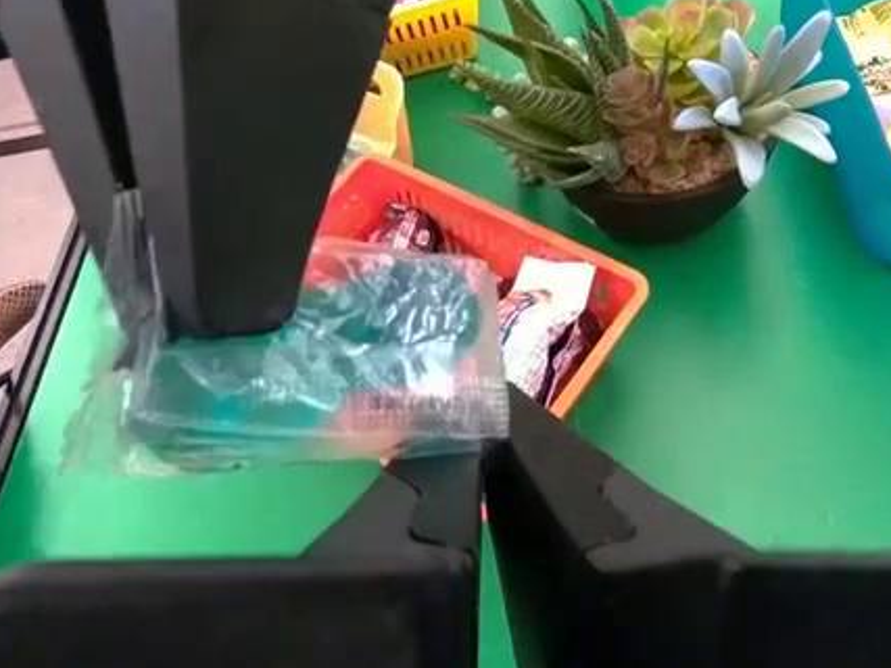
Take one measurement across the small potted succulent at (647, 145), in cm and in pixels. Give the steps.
Physical size ≈ 10.1 cm
Endpoints: (643, 241), (654, 10)
Size in pixels = √((654 − 643)² + (241 − 10)²) = 231 px
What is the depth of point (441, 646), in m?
0.035
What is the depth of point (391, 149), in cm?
34.9
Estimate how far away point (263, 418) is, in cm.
7.9
